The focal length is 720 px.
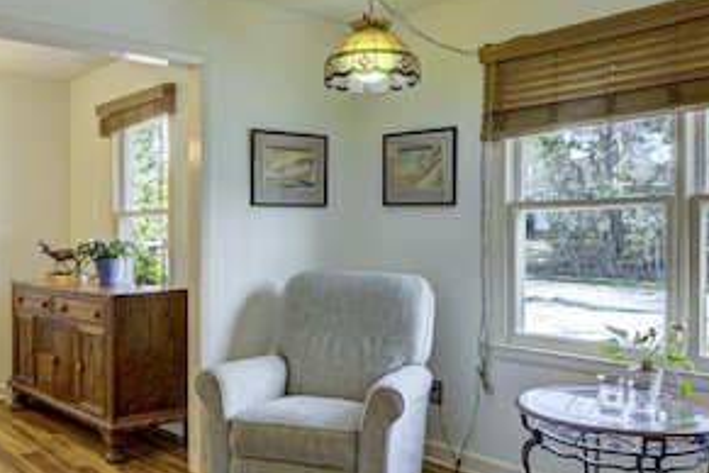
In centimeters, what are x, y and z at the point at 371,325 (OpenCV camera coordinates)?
(7, 43, 343)

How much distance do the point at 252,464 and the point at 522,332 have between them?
4.72 ft

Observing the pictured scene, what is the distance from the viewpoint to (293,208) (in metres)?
3.95

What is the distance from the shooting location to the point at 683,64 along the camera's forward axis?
291 cm

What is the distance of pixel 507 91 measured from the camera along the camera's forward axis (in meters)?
3.50

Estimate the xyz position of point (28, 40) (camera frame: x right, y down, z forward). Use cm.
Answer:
(-142, -84, 308)

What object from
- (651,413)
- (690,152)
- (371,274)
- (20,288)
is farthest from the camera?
(20,288)

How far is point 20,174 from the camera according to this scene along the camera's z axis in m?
5.31

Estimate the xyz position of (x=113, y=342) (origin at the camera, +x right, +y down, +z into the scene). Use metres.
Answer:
(-1.33, 0.58, 3.84)

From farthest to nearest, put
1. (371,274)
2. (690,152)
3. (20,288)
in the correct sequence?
(20,288), (371,274), (690,152)

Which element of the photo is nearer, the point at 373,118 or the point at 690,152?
the point at 690,152

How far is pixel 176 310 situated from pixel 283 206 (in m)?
0.90

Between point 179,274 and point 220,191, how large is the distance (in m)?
0.83

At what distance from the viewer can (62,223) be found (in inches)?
218

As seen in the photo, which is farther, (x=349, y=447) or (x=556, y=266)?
(x=556, y=266)

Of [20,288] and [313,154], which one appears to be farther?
[20,288]

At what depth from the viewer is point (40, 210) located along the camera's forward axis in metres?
5.41

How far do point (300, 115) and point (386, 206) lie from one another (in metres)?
0.69

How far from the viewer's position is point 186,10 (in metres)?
3.52

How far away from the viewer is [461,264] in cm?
371

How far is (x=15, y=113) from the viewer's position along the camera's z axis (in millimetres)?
5293

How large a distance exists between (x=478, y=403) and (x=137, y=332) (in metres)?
1.89

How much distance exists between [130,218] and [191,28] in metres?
1.95
